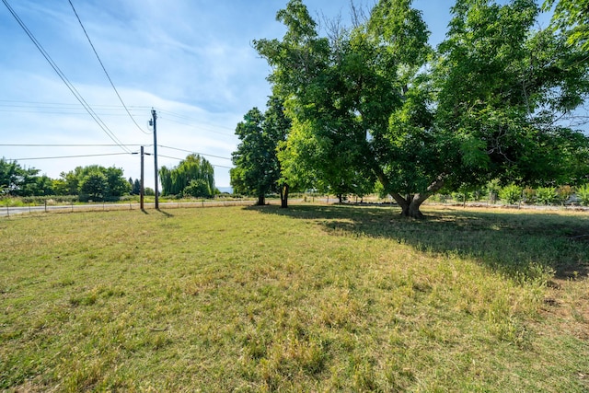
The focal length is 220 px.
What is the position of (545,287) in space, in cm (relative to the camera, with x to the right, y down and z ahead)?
(444, 161, 397)

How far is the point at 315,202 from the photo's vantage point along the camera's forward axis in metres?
38.6

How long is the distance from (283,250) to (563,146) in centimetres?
1096

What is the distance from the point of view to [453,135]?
902cm

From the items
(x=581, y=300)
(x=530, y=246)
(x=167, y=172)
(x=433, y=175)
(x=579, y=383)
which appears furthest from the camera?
(x=167, y=172)

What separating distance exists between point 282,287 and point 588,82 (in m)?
13.8

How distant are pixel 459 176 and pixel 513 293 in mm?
9003

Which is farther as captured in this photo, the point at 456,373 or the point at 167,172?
the point at 167,172

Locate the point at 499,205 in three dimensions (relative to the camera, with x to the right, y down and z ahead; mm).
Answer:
(24443, 1099, 26828)

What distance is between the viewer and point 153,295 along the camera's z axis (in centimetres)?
394

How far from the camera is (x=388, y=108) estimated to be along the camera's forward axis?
1072 cm

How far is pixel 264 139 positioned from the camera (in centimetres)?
2294

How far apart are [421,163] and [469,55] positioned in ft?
15.5

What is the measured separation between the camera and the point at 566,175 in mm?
8594

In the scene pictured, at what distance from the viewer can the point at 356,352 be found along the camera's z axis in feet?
8.29

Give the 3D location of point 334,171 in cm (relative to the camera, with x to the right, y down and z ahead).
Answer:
(225, -140, 1264)

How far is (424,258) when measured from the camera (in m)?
5.93

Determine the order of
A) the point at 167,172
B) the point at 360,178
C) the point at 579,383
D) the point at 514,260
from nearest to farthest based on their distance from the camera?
the point at 579,383 → the point at 514,260 → the point at 360,178 → the point at 167,172

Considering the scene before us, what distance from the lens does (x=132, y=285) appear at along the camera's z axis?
4.35 meters

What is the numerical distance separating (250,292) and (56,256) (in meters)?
6.15

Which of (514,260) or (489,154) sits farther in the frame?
(489,154)

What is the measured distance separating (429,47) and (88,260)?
55.9 ft

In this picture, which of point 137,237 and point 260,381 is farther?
point 137,237
